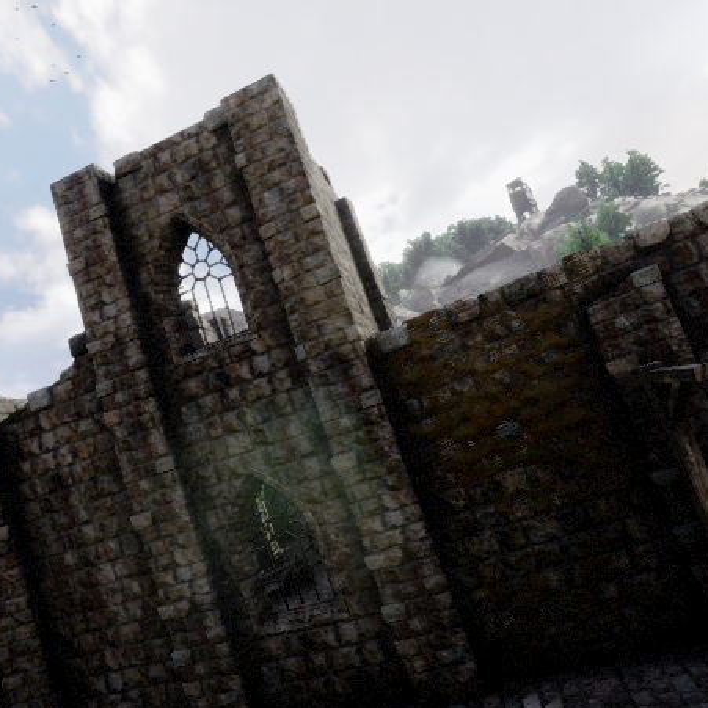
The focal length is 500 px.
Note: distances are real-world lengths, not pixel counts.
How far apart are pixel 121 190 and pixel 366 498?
8.99 m

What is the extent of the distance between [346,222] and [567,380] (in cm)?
861

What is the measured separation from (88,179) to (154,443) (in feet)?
20.8

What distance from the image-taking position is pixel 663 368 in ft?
24.6

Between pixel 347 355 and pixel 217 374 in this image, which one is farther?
pixel 217 374

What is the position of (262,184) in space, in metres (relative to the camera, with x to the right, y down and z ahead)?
(-1.93, -3.56, 10.58)

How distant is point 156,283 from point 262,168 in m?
3.53

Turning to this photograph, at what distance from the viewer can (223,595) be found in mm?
10533

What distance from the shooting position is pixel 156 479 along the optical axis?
1066cm

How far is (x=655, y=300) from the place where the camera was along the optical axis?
885cm

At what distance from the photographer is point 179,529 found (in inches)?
413

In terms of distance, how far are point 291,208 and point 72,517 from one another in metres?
8.70

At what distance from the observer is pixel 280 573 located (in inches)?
748

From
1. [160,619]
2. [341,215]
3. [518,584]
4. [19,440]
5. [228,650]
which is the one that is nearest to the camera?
[518,584]

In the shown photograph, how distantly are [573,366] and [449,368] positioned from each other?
223 centimetres

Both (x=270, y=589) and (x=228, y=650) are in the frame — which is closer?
(x=228, y=650)

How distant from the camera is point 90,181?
37.9ft

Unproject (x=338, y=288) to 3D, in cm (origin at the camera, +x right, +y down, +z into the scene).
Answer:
(-33, -132, 1009)

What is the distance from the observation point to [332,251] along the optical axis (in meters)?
10.2

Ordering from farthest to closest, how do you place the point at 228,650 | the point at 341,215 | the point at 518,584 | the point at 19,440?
the point at 341,215, the point at 19,440, the point at 228,650, the point at 518,584

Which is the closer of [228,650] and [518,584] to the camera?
[518,584]

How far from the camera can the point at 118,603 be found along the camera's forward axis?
1112 cm

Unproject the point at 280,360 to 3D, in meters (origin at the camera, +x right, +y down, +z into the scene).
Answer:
(-1.57, 0.14, 10.59)
